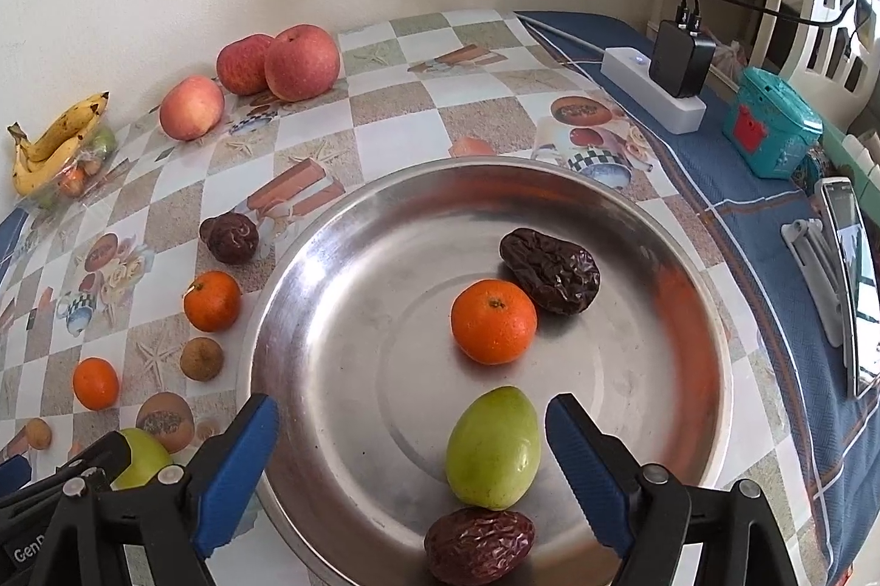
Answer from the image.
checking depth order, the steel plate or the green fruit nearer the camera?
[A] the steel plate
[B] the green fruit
B

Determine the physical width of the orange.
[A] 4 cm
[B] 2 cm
A

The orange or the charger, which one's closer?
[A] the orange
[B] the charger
A

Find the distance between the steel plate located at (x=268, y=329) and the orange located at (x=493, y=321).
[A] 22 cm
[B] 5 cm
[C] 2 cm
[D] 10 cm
D

